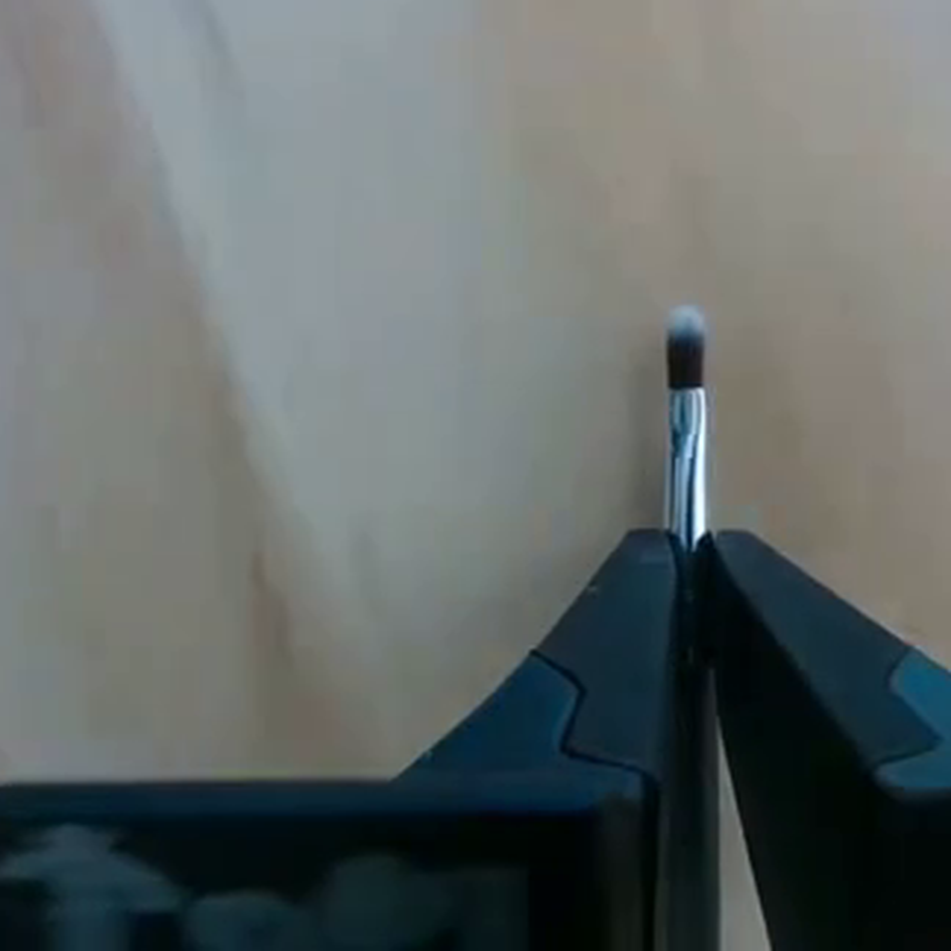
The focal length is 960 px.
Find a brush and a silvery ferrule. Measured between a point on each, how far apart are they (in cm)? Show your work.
Brush: at (685, 397), depth ≈ 10.8 cm
Silvery ferrule: at (685, 468), depth ≈ 10.7 cm
Difference across the image ≈ 0.8 cm
Depth difference = 10.8 - 10.7 = 0.1 cm
Distance = √(difference across the image² + depth difference²) = √(0.8² + 0.1²) = 0.8 cm
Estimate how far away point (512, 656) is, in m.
0.109
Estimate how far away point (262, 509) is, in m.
0.111
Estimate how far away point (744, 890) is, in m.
0.102
